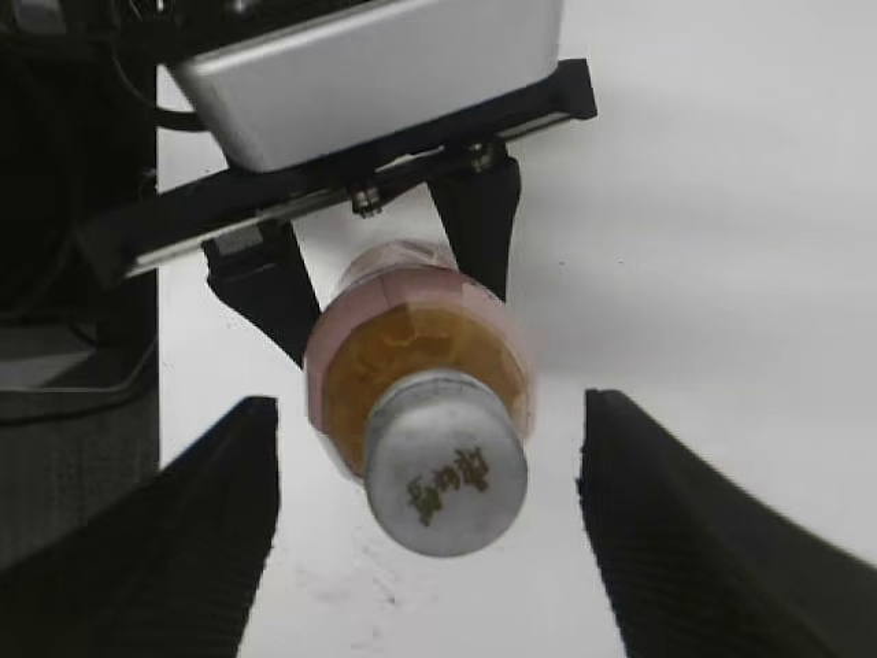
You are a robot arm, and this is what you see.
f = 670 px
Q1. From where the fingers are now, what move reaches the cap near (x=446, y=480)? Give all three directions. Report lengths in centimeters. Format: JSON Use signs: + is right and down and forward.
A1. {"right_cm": 0.2, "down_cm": 0.2, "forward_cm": -0.8}

